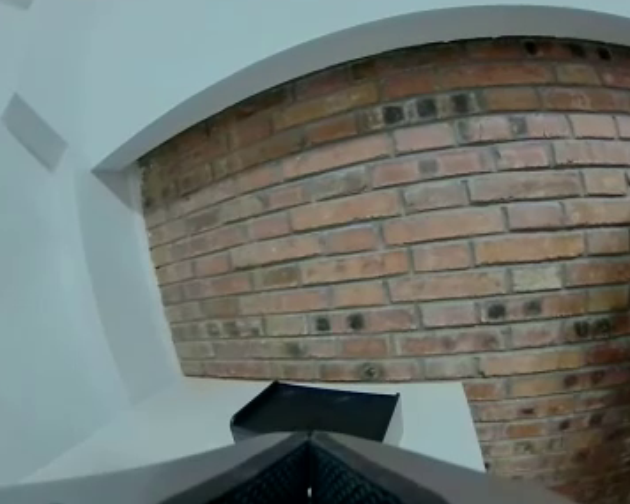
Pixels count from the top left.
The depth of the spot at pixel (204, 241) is 0.67 m.
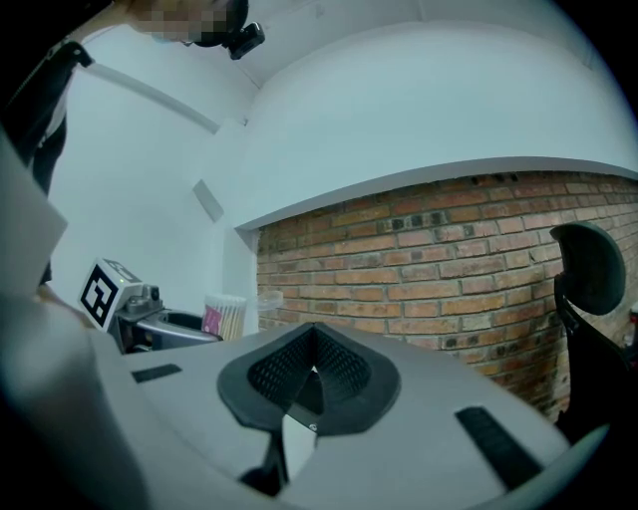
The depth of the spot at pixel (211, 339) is 0.12 m.
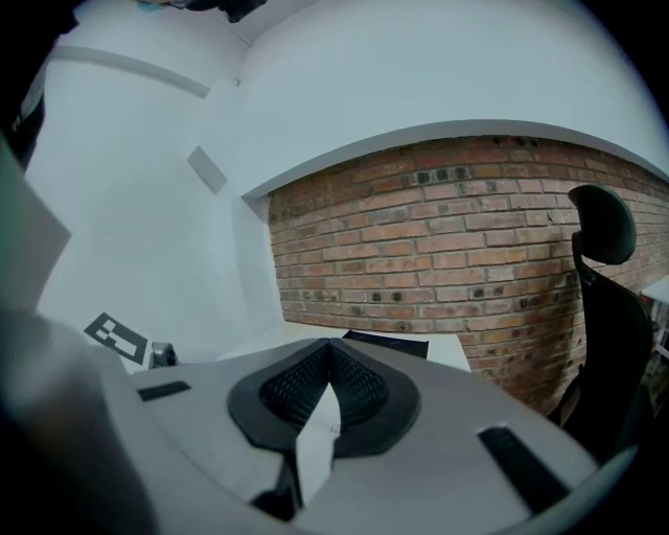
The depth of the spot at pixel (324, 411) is 0.28 m.
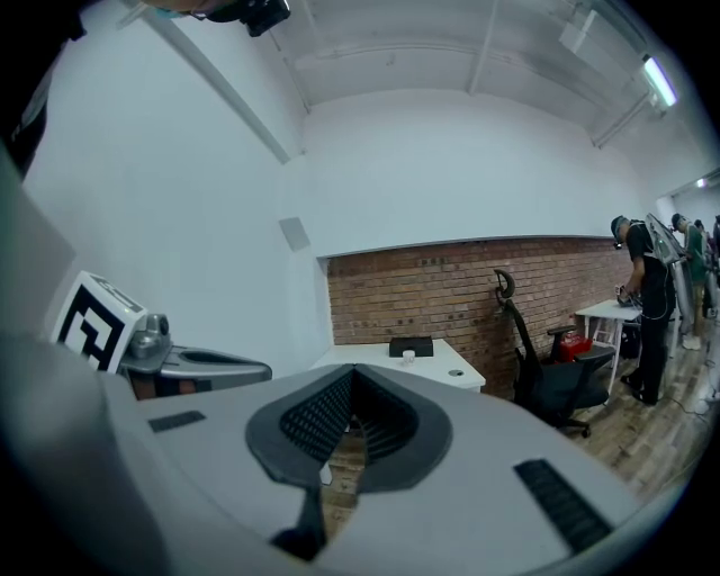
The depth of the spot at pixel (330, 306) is 1.27 m.
